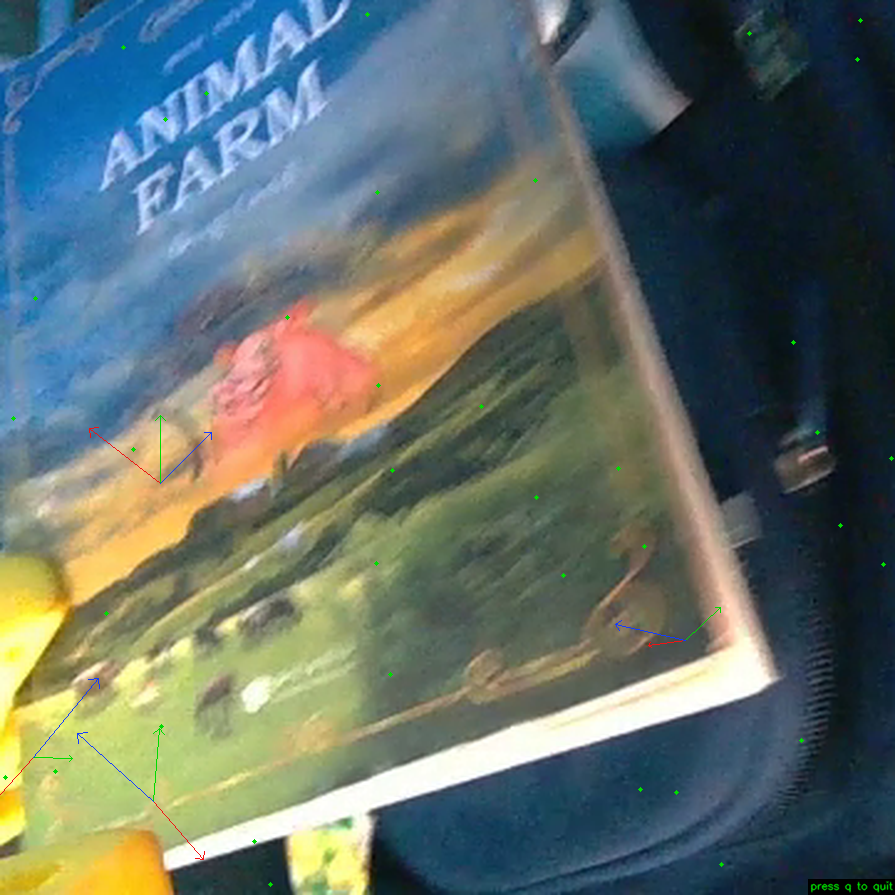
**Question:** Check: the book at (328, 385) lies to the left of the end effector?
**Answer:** yep

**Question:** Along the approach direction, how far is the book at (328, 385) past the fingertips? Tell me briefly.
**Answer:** Something like 10.3 centimeters.

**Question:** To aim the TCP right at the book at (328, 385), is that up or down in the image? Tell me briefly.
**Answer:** Go up to aim at the book at (328, 385).

